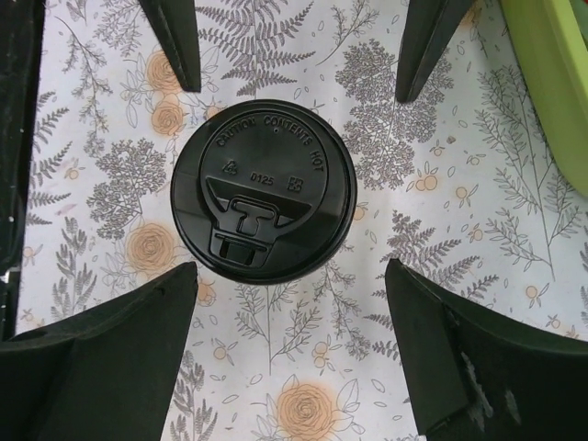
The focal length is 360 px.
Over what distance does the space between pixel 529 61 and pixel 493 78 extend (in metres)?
0.030

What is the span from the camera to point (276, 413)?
0.269 meters

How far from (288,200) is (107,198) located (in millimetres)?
196

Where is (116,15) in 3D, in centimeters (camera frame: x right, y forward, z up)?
(-15.2, 30.4, 17.8)

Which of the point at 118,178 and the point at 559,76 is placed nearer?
the point at 559,76

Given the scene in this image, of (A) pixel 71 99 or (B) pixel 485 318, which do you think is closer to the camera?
(B) pixel 485 318

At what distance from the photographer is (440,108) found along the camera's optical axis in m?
0.279

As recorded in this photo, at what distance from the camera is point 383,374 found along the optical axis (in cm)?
26.6

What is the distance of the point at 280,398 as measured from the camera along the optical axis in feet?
0.884

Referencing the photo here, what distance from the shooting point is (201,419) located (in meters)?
0.272

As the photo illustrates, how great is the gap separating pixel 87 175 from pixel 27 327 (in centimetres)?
13.1

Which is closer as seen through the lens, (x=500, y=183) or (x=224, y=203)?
(x=224, y=203)

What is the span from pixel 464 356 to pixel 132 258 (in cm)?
26.3

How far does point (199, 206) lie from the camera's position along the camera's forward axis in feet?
0.537

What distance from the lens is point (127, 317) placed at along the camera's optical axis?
90 millimetres

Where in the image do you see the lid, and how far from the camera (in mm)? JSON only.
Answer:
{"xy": [264, 203], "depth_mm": 164}

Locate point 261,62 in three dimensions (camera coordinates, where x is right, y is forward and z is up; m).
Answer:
(-0.027, 0.292, 0.132)

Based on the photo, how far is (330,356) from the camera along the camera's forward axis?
26.9cm
